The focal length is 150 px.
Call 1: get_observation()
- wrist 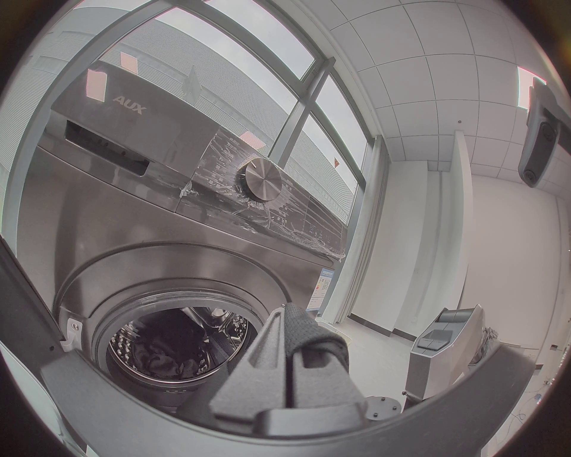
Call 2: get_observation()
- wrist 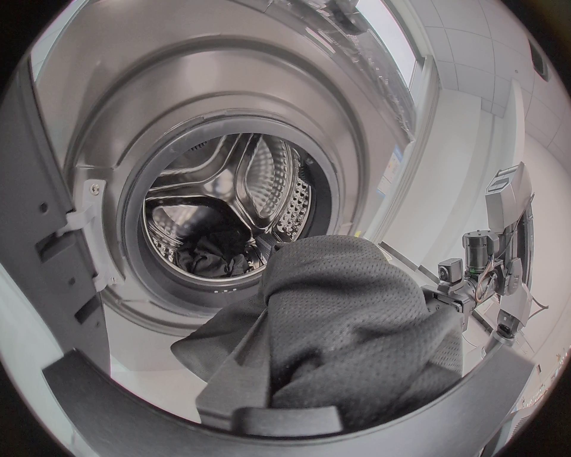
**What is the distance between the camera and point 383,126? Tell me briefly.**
It's about 19.8 centimetres away.

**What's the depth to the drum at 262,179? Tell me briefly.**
About 48.7 centimetres.

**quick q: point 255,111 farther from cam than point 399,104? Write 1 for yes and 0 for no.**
0

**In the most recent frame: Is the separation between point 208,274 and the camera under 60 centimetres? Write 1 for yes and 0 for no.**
1

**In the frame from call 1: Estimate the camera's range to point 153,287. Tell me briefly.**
It's 14.4 centimetres away.

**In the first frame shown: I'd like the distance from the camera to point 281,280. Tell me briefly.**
26.1 centimetres or so.

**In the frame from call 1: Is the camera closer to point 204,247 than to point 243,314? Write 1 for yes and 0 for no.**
1

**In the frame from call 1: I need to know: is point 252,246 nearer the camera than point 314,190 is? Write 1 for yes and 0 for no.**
1

